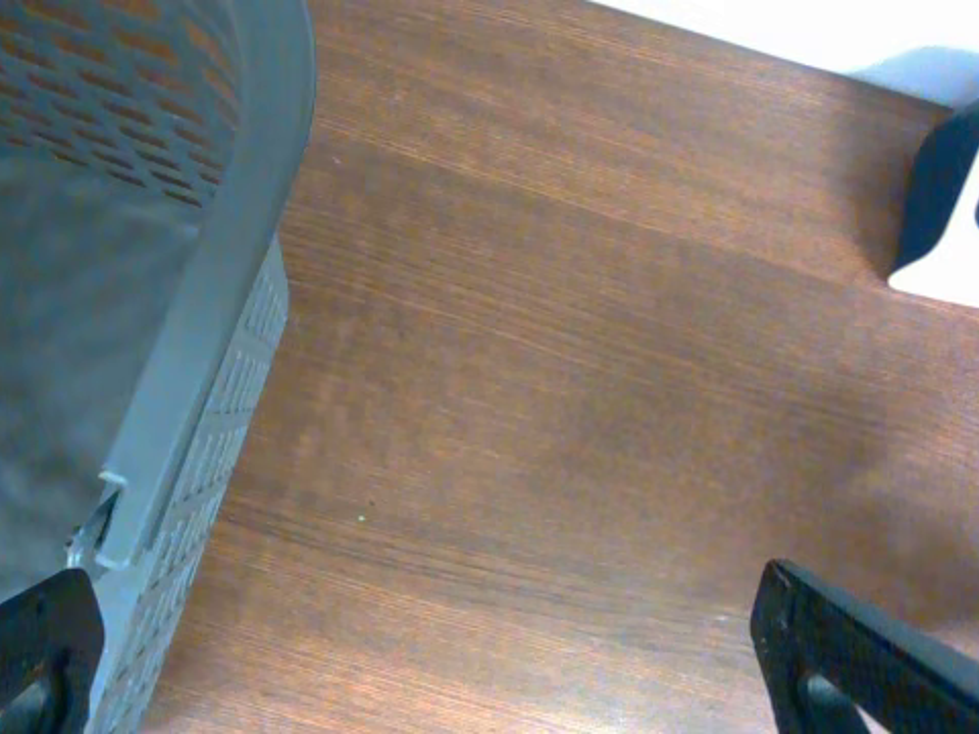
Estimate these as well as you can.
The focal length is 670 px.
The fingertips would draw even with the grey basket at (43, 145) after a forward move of 34.4 centimeters.
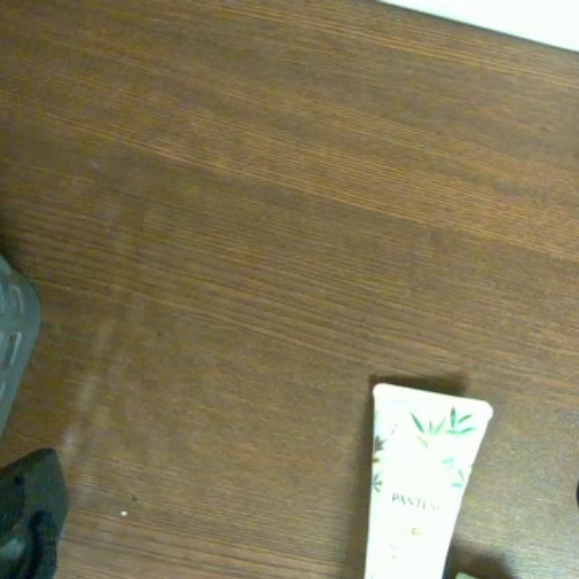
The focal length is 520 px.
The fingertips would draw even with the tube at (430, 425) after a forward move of 19.1 centimeters.
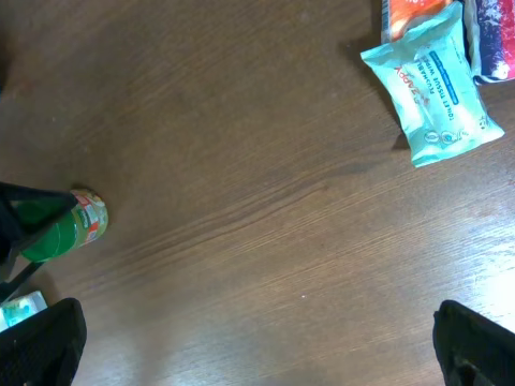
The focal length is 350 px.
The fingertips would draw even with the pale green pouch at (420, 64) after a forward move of 23.3 centimeters.
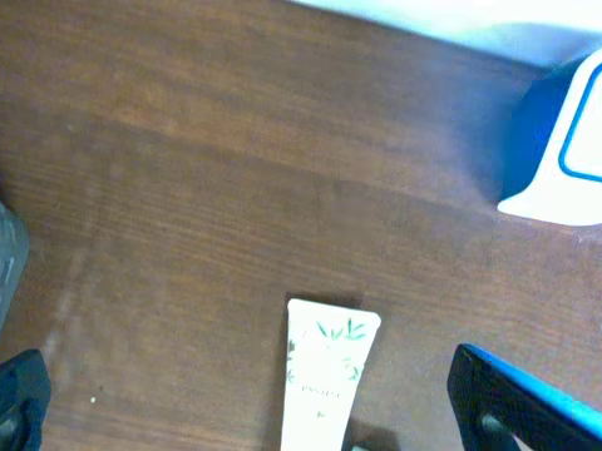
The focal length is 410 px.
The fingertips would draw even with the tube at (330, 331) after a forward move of 19.2 centimeters.
